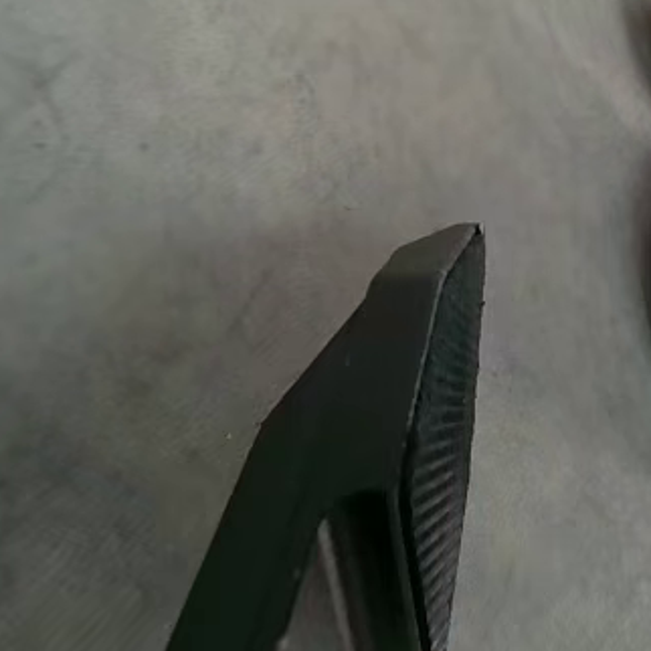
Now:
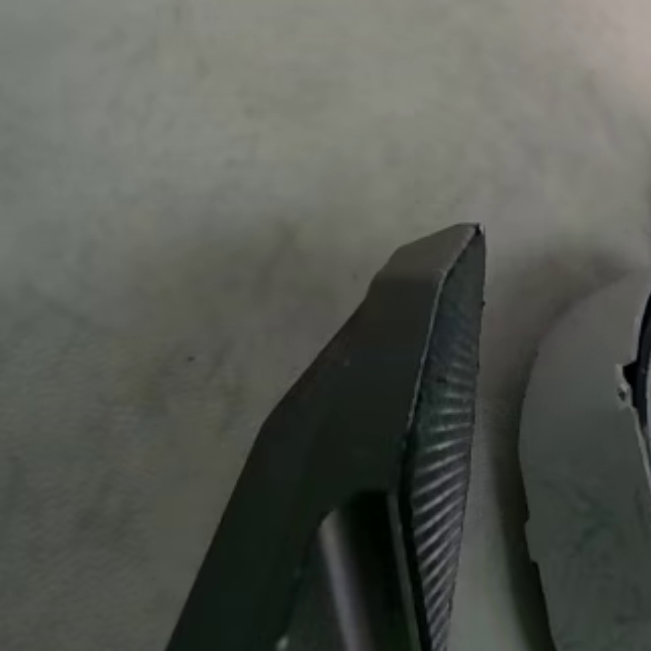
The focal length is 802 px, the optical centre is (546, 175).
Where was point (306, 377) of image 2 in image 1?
on the gripper
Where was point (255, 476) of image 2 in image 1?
on the gripper
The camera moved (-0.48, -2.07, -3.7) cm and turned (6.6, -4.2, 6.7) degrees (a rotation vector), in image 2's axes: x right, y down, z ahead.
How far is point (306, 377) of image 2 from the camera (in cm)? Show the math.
Same point in image 1: it moves with the camera, so can't triangulate
Estimated depth ≈ 7.0 cm
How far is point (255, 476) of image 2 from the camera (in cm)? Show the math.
Same point in image 1: it moves with the camera, so can't triangulate
Estimated depth ≈ 6.2 cm
